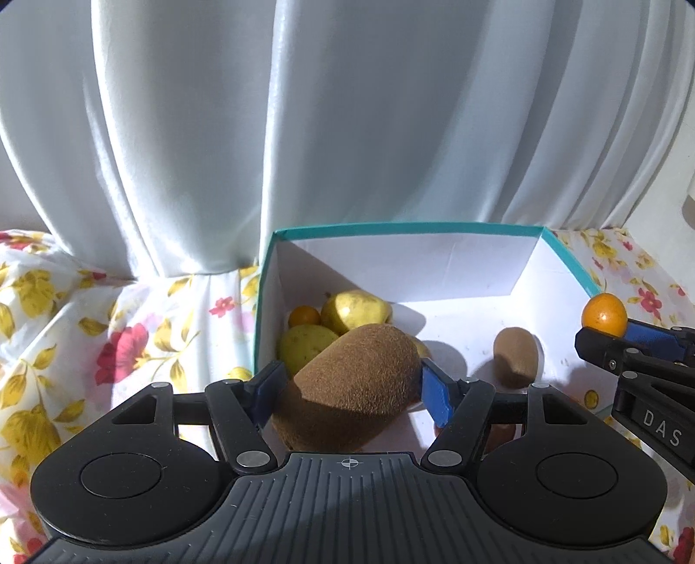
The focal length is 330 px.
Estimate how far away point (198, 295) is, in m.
0.361
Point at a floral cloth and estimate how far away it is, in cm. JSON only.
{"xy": [130, 342], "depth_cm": 30.7}
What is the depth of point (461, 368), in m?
0.303
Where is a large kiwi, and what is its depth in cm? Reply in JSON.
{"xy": [347, 390], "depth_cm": 11.5}
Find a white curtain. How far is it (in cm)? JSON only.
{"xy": [347, 130], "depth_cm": 29.5}
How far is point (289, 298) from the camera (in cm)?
33.5
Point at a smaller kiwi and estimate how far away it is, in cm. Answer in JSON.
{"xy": [516, 362], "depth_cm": 27.0}
